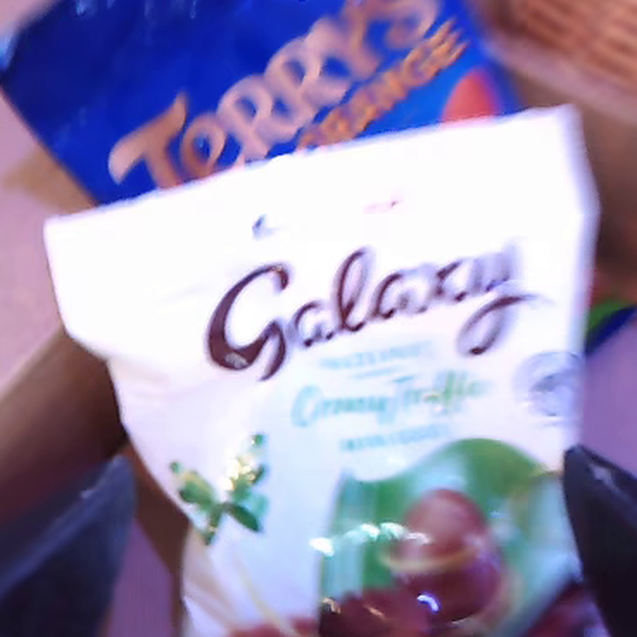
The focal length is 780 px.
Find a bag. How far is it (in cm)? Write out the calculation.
Location: (335, 332)
Opposite edges: (147, 467), (578, 369)
Apparent size = √((578 − 147)² + (467 − 369)²) = 442 px
True size ≈ 9.4 cm
Depth = focal length × true size ÷ apparent size = 780 × 9.4 ÷ 442 = 16.6 cm
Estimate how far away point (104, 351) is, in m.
0.160
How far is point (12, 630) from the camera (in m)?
0.094
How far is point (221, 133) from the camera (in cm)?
17.3
